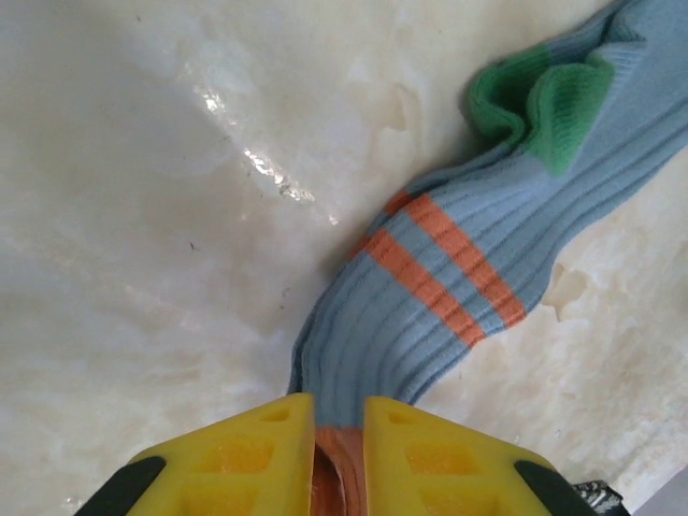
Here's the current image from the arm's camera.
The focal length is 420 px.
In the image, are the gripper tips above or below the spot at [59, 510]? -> Above
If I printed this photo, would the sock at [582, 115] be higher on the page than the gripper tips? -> Yes
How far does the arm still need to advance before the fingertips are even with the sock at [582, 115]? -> 2.9 in
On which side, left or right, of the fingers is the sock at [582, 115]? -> Right
